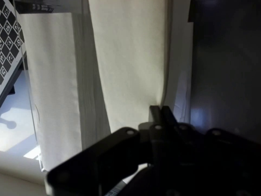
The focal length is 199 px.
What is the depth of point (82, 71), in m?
0.251
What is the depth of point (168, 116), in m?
0.149
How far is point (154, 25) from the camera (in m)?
0.148
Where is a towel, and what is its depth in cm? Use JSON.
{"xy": [129, 54], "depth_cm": 16.3}
